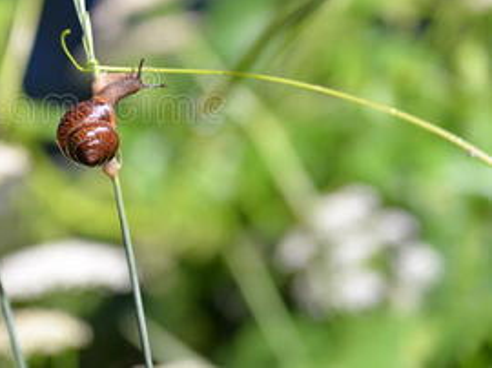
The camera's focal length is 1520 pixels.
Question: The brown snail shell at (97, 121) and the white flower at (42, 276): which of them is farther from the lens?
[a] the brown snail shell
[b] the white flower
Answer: b

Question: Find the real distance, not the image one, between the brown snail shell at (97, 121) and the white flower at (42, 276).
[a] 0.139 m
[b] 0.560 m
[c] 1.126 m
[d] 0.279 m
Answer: d

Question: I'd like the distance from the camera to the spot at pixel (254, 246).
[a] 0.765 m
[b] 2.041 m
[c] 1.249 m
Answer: a

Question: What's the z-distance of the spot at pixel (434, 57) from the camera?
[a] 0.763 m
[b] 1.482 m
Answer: a

